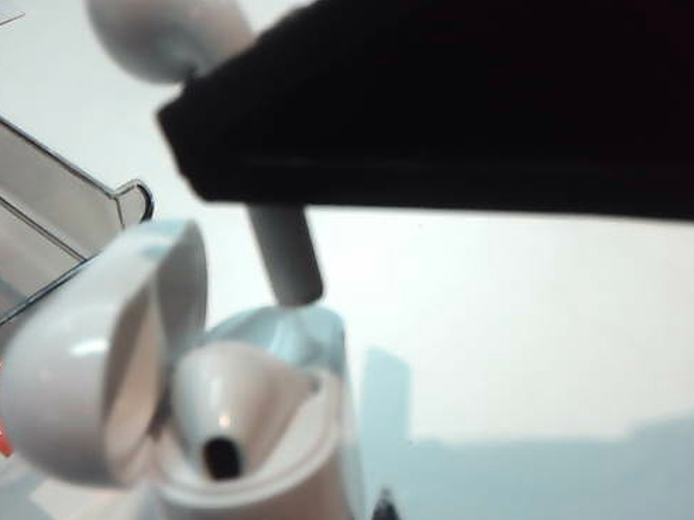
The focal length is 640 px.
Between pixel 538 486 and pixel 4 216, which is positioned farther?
pixel 4 216

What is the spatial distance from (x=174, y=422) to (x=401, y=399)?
199mm

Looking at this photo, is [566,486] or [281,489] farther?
[566,486]

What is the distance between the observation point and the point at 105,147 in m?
0.352

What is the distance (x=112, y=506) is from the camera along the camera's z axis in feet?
0.729

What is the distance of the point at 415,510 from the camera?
0.227 metres

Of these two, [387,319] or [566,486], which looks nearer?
[566,486]

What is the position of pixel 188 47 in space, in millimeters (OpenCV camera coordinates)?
(-15, -21, 63)

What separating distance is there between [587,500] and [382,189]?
217 millimetres

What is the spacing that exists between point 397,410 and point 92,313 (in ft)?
0.661

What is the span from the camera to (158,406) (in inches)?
2.68

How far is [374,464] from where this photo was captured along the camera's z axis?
0.781 feet

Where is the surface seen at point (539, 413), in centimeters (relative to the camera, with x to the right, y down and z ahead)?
(7.8, 6.2, 25.7)

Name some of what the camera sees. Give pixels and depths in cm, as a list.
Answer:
- case (261, 498): 6.1 cm
- stem (285, 251): 7.2 cm
- lid (106, 350): 6.2 cm

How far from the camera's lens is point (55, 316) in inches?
2.57

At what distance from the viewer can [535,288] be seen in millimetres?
303

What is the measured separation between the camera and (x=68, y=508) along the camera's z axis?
0.221 metres

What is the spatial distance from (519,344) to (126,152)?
0.746 feet
